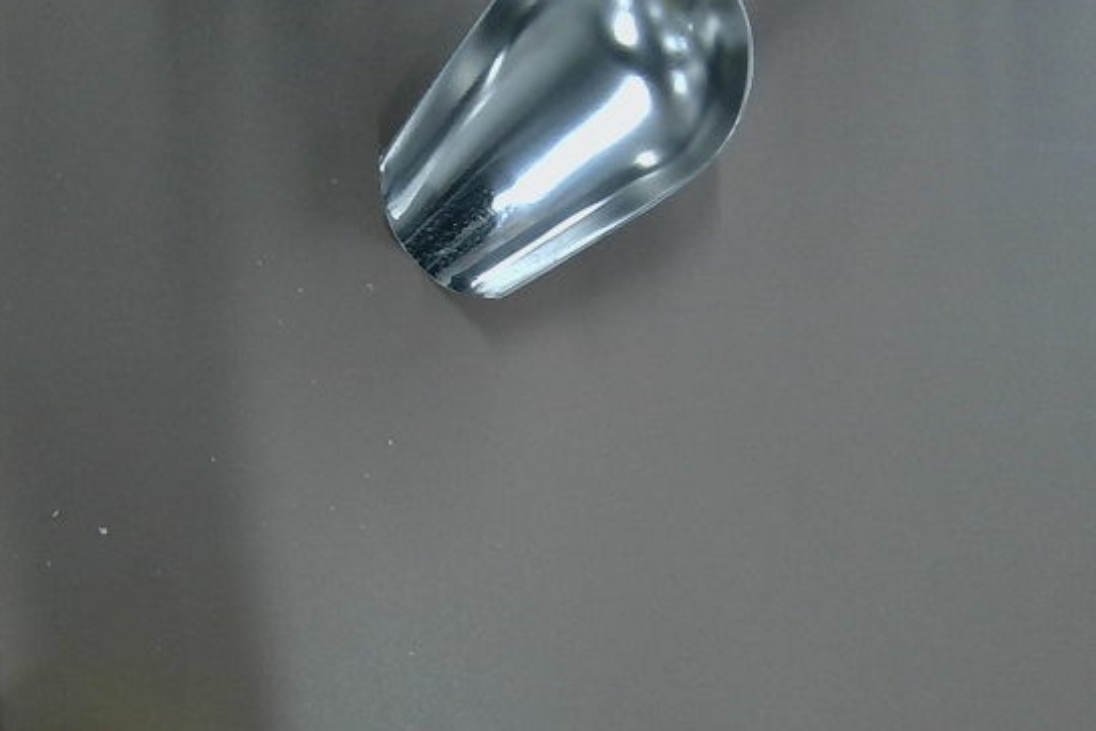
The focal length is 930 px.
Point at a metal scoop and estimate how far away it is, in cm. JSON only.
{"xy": [597, 85], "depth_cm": 34.5}
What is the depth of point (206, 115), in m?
0.36
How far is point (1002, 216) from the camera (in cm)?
38.2
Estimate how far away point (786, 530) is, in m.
0.39
